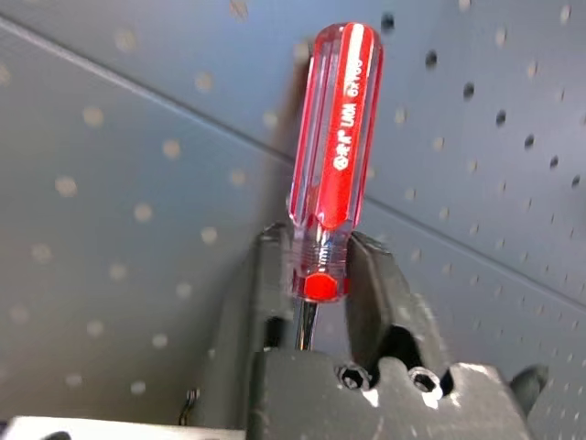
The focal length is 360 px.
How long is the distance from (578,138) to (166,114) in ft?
0.673

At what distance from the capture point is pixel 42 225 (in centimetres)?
12.0

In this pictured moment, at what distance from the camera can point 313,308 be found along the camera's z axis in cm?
11.9

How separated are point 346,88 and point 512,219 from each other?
138 mm

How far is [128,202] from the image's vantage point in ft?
0.414

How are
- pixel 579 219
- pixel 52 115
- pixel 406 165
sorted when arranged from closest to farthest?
1. pixel 52 115
2. pixel 406 165
3. pixel 579 219

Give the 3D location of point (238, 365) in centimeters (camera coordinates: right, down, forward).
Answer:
(-1.0, 2.8, 7.0)

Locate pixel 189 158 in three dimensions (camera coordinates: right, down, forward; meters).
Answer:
(-0.036, -0.023, 0.128)

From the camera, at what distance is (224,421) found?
0.062m

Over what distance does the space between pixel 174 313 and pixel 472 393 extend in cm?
11.6

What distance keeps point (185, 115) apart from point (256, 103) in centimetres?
2.5

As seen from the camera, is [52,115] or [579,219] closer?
[52,115]

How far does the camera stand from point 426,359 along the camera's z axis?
2.79 inches

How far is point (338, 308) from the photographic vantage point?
6.82 inches

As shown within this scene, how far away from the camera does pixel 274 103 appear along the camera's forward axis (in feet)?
0.429

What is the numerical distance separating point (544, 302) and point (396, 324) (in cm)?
20.8

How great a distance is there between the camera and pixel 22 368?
13.4 centimetres

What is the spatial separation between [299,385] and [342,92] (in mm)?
86

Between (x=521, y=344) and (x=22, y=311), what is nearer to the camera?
(x=22, y=311)

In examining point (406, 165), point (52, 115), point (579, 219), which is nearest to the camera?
point (52, 115)

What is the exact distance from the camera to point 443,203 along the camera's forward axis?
17.3 cm

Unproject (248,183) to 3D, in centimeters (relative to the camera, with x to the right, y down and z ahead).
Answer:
(-1.6, -1.5, 13.8)

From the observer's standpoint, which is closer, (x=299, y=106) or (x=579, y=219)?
(x=299, y=106)
